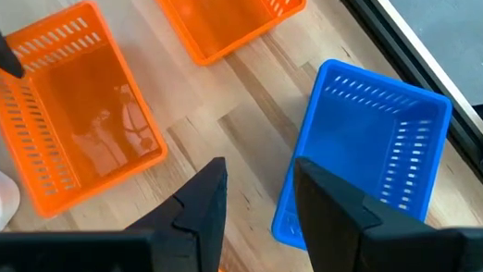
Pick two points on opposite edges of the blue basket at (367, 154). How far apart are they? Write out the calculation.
Real span ~ 11.5 cm
Edges: (295, 147), (432, 189)
Span in pixels = sqrt((432 - 295)**2 + (189 - 147)**2) = 143 px
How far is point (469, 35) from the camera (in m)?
1.18
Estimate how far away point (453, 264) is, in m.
0.04
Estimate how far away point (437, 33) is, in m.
1.17
